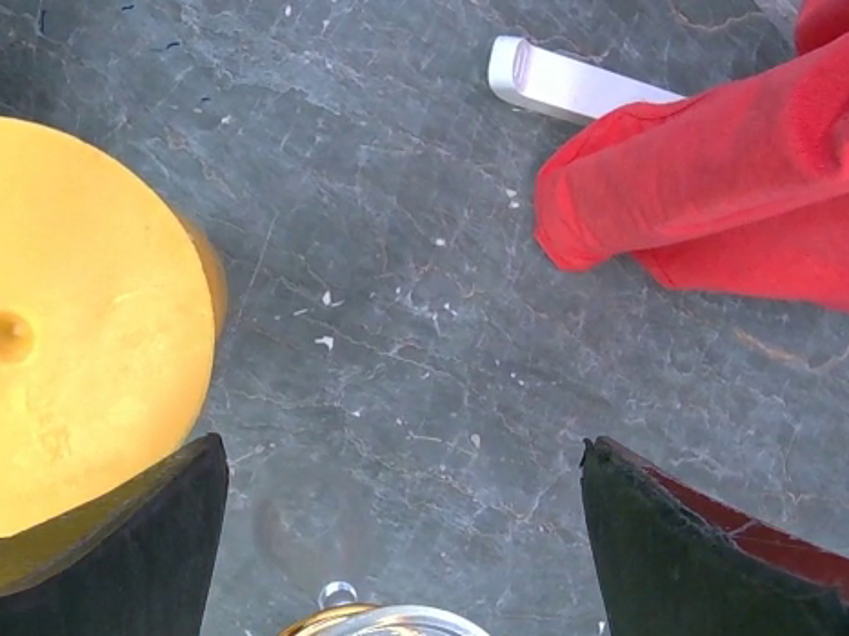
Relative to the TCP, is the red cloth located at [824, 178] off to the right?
Yes.
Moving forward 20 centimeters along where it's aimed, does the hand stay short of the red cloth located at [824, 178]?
No.
